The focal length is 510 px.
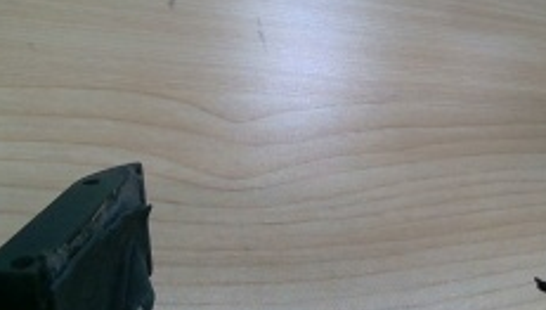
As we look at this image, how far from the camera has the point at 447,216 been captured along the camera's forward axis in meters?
0.17

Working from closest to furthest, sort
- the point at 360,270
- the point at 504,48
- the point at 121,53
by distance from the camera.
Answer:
the point at 360,270, the point at 121,53, the point at 504,48

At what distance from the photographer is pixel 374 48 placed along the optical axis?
241 mm

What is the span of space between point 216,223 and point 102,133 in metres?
0.05

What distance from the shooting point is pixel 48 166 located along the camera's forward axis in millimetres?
158

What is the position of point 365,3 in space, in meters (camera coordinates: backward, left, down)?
(-0.269, -0.048, -0.078)

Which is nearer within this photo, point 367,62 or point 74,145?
point 74,145

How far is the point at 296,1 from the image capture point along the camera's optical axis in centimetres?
25.7

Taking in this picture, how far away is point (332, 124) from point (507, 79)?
0.10m

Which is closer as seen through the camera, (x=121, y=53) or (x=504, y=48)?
(x=121, y=53)

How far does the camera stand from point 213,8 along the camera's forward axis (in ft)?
0.78

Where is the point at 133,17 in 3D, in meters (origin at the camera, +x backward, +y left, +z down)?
(-0.221, 0.058, -0.057)

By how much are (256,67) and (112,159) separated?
7.5 centimetres

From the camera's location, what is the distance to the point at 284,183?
0.17 m

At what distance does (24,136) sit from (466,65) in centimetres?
19.3

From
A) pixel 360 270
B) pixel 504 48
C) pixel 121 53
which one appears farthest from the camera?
pixel 504 48

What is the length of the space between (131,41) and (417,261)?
5.44 inches

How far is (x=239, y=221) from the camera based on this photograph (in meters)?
0.16

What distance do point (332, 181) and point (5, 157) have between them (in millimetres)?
102

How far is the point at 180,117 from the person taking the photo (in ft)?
0.60

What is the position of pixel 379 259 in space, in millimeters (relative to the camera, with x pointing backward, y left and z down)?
(-157, -33, 32)

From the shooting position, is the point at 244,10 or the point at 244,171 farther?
the point at 244,10

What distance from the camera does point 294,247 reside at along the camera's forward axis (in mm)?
154
